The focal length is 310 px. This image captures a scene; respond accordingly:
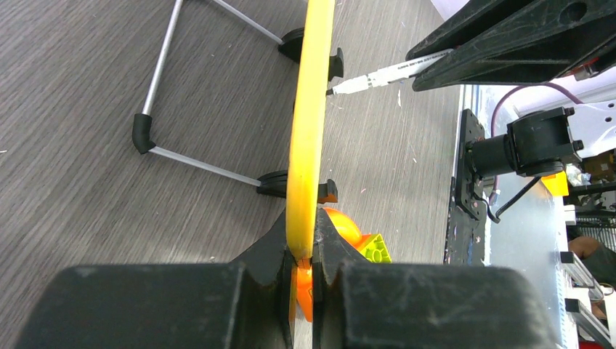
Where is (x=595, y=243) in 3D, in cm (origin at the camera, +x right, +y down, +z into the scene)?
(241.4, 55.8, 260.8)

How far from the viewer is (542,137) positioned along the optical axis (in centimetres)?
42.7

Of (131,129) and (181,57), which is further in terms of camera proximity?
(181,57)

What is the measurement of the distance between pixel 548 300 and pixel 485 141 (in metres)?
0.410

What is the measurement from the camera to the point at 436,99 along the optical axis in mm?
513

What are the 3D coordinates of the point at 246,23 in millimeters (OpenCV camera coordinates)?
(-57, -142, 290)

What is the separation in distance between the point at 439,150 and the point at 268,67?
12.29 inches

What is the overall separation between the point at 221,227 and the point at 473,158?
446 mm

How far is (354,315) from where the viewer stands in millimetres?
31

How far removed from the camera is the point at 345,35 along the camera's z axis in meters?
0.388

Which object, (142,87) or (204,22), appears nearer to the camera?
(142,87)

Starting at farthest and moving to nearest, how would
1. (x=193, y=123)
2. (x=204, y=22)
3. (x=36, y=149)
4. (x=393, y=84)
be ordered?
(x=393, y=84) → (x=204, y=22) → (x=193, y=123) → (x=36, y=149)

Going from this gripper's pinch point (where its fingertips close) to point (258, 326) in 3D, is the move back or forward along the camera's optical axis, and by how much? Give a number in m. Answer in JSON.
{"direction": "back", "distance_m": 0.104}

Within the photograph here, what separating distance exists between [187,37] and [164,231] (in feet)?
0.502

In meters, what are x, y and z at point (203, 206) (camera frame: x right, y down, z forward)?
(-0.076, 0.022, 0.229)

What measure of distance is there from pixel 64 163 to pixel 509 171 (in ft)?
1.807

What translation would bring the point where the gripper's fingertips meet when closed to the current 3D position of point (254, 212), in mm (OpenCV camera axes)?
(-41, 11, 106)

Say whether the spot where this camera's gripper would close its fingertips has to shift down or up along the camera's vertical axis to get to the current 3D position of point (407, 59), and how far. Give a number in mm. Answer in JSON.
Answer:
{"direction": "up", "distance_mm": 89}

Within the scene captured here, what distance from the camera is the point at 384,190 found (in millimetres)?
373

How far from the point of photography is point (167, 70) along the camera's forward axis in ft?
0.765

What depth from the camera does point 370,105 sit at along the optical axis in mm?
390

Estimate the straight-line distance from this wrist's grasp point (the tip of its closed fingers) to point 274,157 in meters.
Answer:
0.137

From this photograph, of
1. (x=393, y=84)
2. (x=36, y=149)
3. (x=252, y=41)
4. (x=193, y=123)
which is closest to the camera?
(x=36, y=149)

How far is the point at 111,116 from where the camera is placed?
0.203m

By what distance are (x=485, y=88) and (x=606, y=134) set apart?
323mm

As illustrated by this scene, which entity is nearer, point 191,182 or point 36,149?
point 36,149

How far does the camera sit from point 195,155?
233 mm
